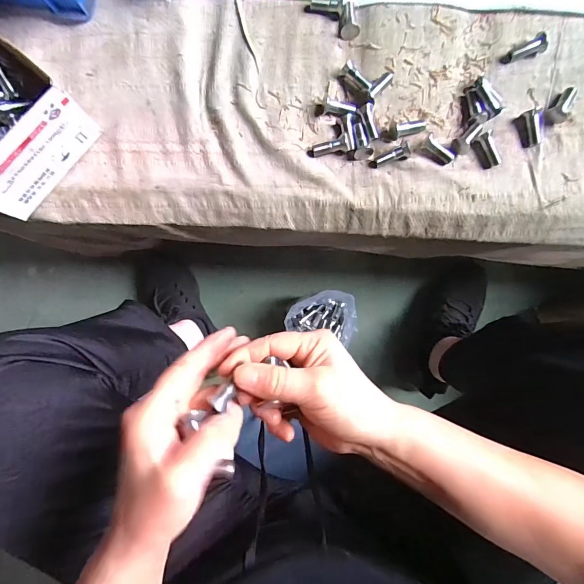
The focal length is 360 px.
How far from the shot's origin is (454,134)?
38.4cm

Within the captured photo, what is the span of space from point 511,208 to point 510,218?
0.036ft

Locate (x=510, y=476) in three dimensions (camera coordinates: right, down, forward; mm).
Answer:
(143, 120, 238)

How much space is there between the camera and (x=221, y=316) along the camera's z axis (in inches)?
26.93

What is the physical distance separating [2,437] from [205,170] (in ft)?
0.953

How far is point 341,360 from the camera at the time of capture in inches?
10.12

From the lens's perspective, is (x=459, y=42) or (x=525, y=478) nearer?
(x=525, y=478)

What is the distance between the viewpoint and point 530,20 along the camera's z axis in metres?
0.387

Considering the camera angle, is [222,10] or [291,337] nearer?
[291,337]

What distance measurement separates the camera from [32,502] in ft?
0.940

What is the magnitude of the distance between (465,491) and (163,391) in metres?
0.203

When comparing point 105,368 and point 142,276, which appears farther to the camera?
point 142,276

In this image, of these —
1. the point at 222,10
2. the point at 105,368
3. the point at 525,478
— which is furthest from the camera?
the point at 222,10

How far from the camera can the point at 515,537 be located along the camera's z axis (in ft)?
0.770

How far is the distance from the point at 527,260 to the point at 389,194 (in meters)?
0.331

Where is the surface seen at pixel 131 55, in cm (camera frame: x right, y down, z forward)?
(-17.4, -25.7, 39.5)

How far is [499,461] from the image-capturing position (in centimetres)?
24.5

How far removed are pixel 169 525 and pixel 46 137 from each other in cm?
34.1

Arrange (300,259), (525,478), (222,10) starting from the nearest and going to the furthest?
(525,478), (222,10), (300,259)

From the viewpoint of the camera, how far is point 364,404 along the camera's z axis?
247mm

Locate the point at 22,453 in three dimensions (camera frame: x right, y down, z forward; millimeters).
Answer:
(-206, 124, 278)

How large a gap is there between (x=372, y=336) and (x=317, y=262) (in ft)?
0.579

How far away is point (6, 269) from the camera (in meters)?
0.709
